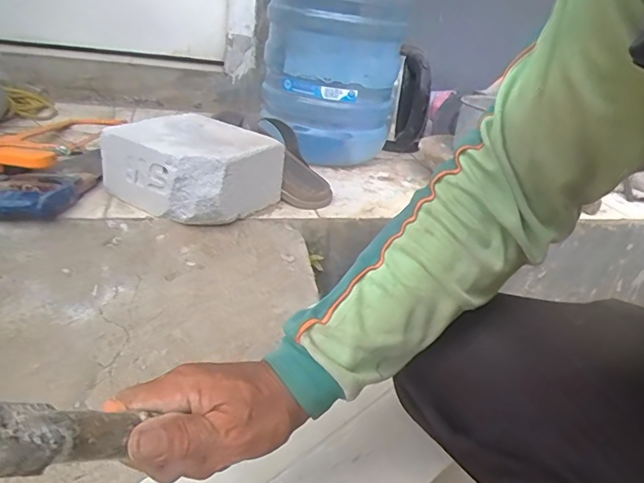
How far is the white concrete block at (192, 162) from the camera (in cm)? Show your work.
Opposite edges: (101, 168), (283, 168)
True size ≈ 26.9 cm
Apparent size = 283 - 101 = 182 px
Focal length ≈ 490 px
Depth = focal length * true size / apparent size = 490 * 26.9 / 182 = 72.4 cm
